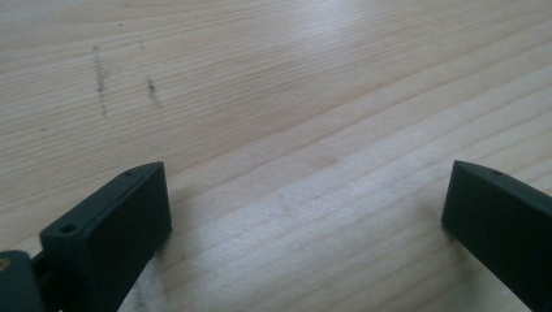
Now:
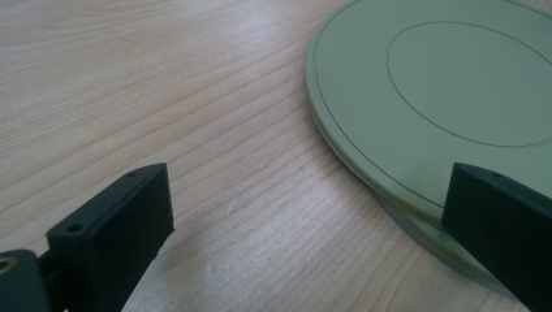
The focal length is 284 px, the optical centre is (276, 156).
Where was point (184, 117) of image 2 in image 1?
[466, 72]
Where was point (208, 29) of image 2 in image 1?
out of view
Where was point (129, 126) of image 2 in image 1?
[410, 73]
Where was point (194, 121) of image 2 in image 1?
[479, 77]
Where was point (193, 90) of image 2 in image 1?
[466, 44]
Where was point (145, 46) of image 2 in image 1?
out of view
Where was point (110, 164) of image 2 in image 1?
[404, 109]
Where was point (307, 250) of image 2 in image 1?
out of view
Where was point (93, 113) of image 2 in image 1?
[367, 54]
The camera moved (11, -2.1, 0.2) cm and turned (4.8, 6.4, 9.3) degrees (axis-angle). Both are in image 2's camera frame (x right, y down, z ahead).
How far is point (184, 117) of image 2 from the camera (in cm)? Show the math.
Match in image 1: (466, 72)
Lens distortion: small
Corrected for the turn = (466, 72) rotated by (-4.8, -6.4, -9.3) degrees = (407, 77)
Parallax in x = 407 − 184 = 223 px
Pixels from centre = 407 − 276 = 131 px
Depth = (focal length × move right − pixels from centre × move ahead) / parallax = (284 × 11 − 131 × 0.2) / 223 = (3124 − 26.2) / 223 = 3097.8 / 223 = 13.9 cm
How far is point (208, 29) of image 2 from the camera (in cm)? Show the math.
Match in image 1: out of view, so can't triangulate
Estimated depth ≈ 17.3 cm
